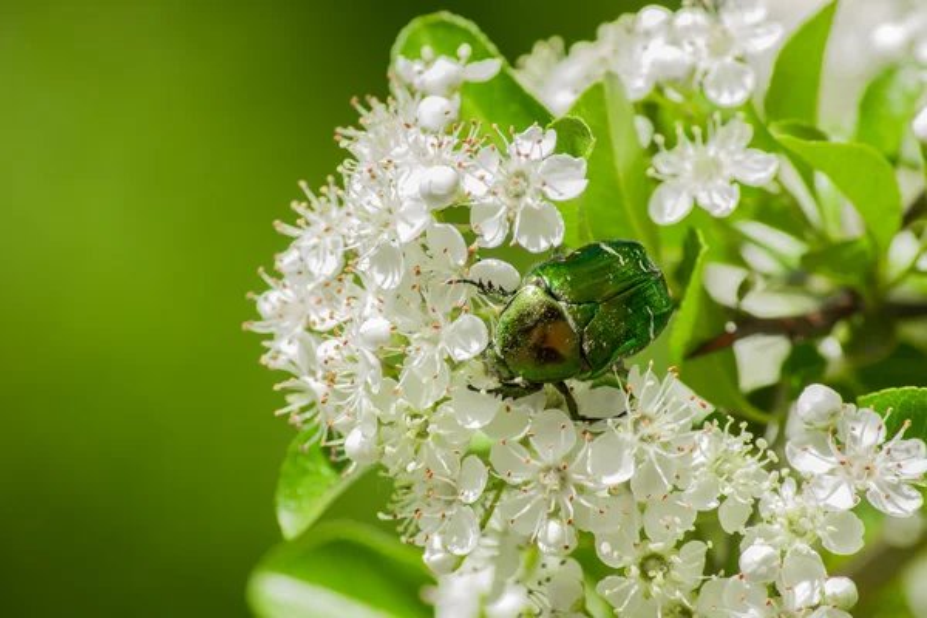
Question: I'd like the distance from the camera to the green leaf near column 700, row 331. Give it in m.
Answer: 0.15 metres

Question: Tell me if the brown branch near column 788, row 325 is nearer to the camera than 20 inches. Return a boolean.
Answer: true

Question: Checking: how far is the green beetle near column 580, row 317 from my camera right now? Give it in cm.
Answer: 14 centimetres

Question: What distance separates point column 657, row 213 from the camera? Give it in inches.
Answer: 6 inches

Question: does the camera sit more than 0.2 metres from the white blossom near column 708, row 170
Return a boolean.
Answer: false

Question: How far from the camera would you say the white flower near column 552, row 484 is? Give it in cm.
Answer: 14 centimetres

